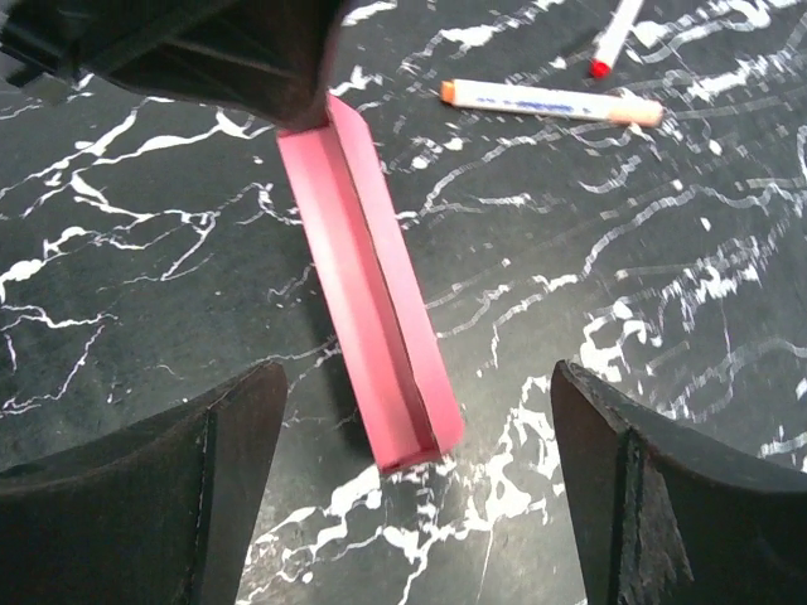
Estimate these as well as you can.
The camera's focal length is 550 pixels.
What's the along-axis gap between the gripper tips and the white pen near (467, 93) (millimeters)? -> 189
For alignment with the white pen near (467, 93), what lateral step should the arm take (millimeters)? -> right by 23
